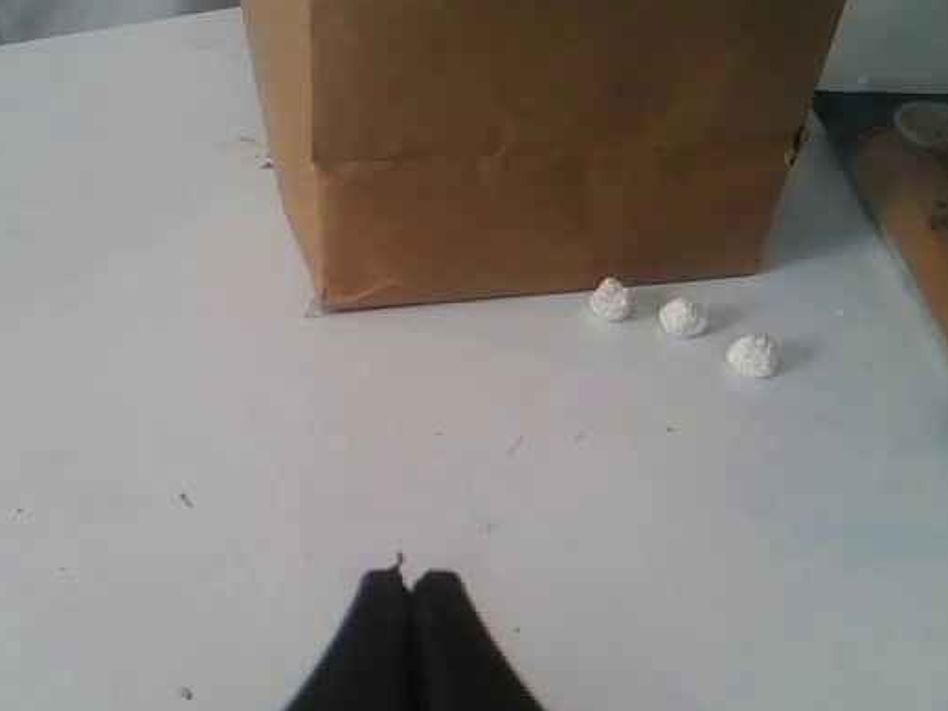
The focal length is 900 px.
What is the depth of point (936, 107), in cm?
51.0
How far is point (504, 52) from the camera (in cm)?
33.3
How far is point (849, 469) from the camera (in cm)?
34.1
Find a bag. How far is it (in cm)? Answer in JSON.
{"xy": [478, 146], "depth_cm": 35.8}
